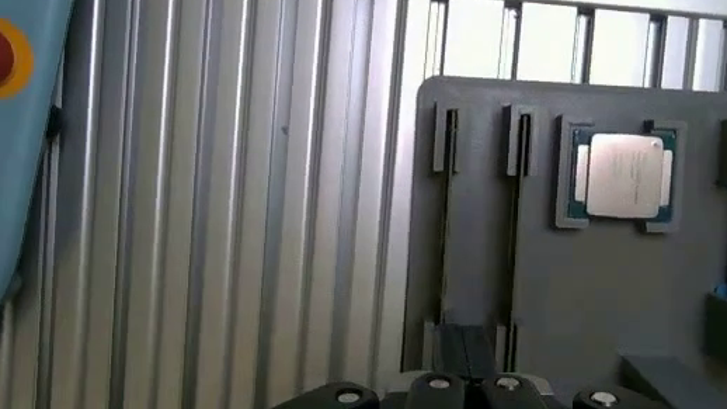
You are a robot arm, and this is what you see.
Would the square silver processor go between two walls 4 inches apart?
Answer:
Yes
